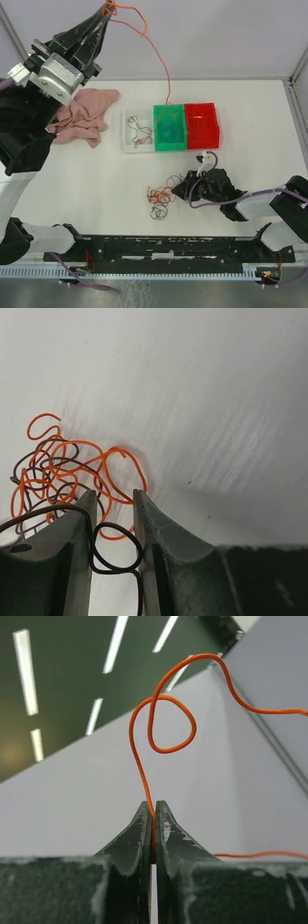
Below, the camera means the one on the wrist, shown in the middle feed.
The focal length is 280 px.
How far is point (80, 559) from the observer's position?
8.2 centimetres

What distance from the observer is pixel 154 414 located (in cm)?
16.6

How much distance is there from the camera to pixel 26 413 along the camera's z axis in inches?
9.66

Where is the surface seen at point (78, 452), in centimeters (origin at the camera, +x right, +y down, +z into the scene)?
(-5.6, -0.7, 20.1)

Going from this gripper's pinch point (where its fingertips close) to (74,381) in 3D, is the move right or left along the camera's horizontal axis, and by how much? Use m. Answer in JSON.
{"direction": "left", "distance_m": 0.040}

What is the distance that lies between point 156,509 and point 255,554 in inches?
3.05

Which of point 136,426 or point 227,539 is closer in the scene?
point 227,539

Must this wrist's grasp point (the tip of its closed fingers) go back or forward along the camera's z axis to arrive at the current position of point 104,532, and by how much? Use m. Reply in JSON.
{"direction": "forward", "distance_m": 0.037}

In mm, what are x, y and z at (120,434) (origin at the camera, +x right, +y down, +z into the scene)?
(-22, -18, 180)

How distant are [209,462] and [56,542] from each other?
0.307 feet

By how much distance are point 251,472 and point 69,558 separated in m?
0.10

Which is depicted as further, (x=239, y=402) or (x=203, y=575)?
(x=239, y=402)

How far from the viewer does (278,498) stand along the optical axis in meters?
0.13

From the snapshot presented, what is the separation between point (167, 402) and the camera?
0.16 m

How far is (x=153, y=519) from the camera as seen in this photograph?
0.10m

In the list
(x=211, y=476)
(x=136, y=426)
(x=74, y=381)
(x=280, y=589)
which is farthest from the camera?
(x=74, y=381)

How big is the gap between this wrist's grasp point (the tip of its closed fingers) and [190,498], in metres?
0.04

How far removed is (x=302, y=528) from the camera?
0.12 metres

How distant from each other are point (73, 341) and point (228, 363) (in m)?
0.13

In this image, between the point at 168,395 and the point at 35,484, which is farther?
the point at 35,484

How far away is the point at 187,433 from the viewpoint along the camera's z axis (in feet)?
0.51

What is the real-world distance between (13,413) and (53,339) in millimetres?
84

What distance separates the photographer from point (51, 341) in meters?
0.23

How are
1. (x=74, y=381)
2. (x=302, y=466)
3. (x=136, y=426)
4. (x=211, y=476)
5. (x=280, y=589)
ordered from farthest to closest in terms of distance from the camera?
(x=74, y=381) → (x=136, y=426) → (x=211, y=476) → (x=302, y=466) → (x=280, y=589)

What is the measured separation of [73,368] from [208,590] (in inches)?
8.07

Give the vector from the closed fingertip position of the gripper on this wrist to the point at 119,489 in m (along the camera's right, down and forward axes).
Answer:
(-0.001, 0.001, 0.030)

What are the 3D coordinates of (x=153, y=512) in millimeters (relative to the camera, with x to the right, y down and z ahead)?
(0, 19, 107)
